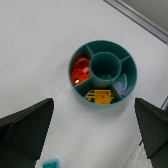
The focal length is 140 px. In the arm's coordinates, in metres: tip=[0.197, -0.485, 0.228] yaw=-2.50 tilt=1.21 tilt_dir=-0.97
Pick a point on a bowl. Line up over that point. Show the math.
Bowl: at (104, 42)
Spot straight below the gripper: (86, 118)
Offset right in the image: about 0.034 m
Offset up in the image: about 0.164 m
Image right, in the arm's axes = (cos(yaw), sin(yaw)) = (cos(-2.50), sin(-2.50)) = (-0.801, -0.598)
Image up, in the arm's axes = (-sin(yaw), cos(yaw)) = (0.598, -0.801)
Move = offset right * image right + offset up * image up = 0.034 * (-0.801, -0.598) + 0.164 * (0.598, -0.801) = (0.071, -0.152) m
New position = tip + move = (0.197, -0.485) + (0.071, -0.152) = (0.268, -0.637) m
Length of the move = sqrt(0.071^2 + (-0.152)^2) = 0.168 m
Lined up to begin with (within 0.02 m)? 0.168 >= 0.02, so no
